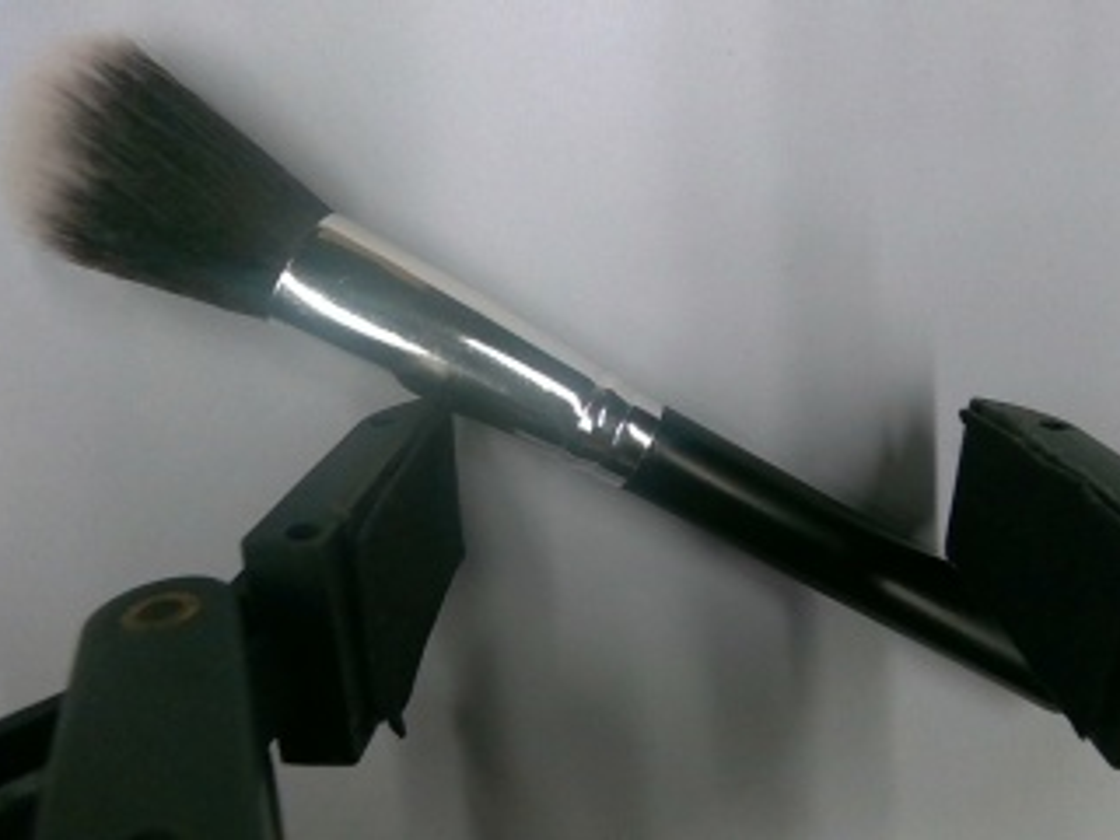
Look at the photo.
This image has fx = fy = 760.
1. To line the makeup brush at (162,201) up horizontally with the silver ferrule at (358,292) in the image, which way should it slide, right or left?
right
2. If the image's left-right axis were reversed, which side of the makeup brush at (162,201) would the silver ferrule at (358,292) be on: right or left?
left
